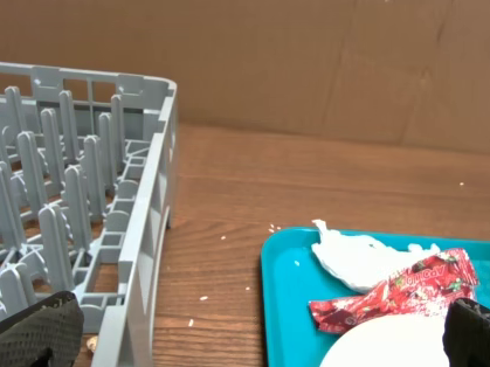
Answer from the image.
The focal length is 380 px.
Operator: Sideways, where's the red printed wrapper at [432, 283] compared to the fingertips, in centimeters? Digits only. Use signs: + is right.
Robot: +13.6
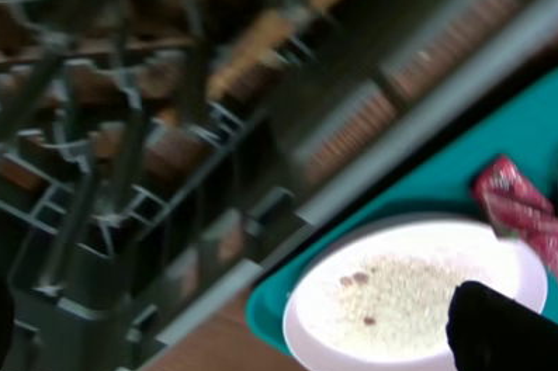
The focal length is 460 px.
Operator: Sideways, where's the plate at [430, 236] compared to the fingertips, in centimeters? Digits only. Use signs: + is right.
Robot: +13.1
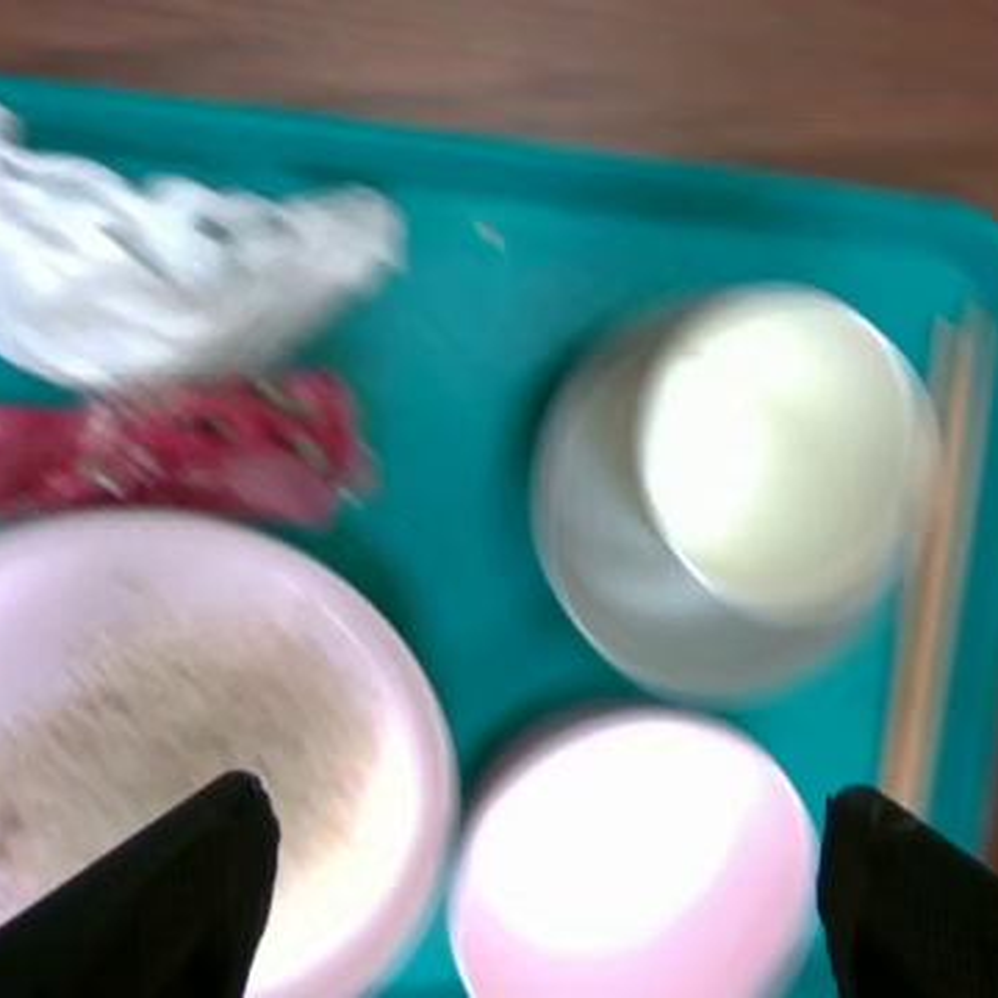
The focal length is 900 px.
Operator: Sideways, where's the red printed wrapper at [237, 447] compared to the fingertips, in centimeters? Digits only. Positive means right.
Robot: -8.9
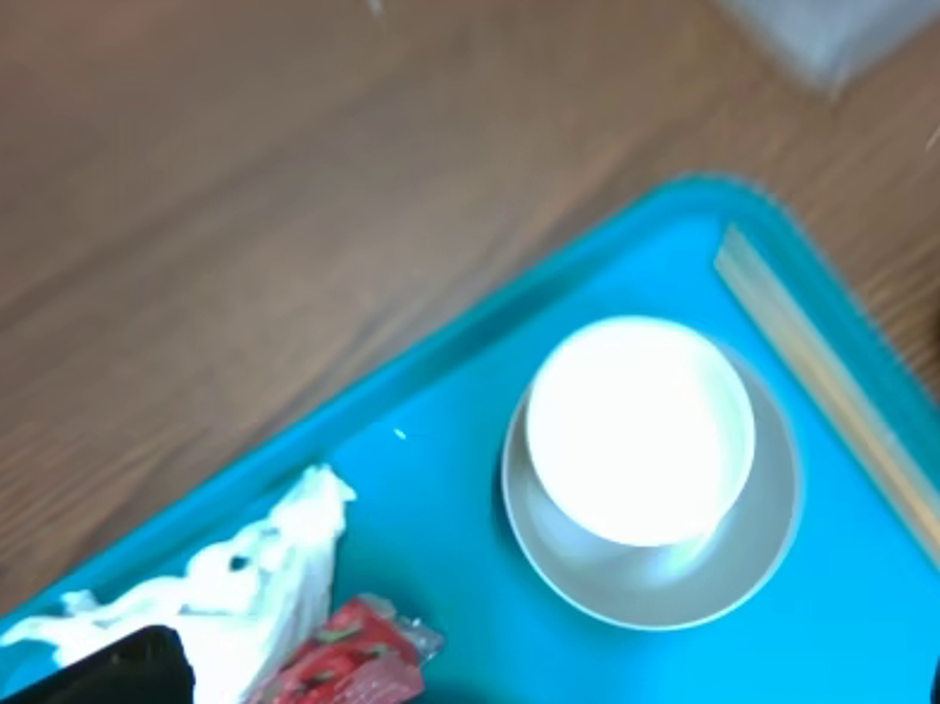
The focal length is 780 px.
Operator: Sideways, where's the red printed wrapper compared to the fingertips, in centimeters? Digits only. Positive means right.
Robot: -8.2
